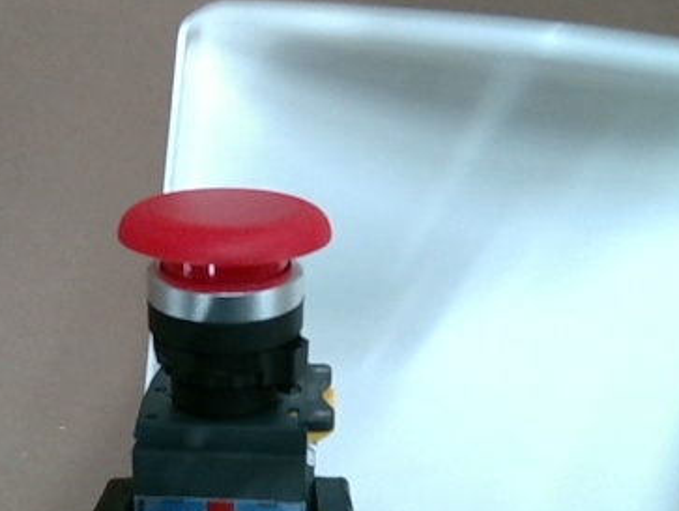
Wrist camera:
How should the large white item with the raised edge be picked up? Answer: Grip it by the edge
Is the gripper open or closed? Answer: Can't tell from this view
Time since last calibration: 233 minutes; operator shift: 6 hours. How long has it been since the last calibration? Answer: 233 minutes
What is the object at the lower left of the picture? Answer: A red mushroom-head push button
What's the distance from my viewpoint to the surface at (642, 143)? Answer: 11.2 inches
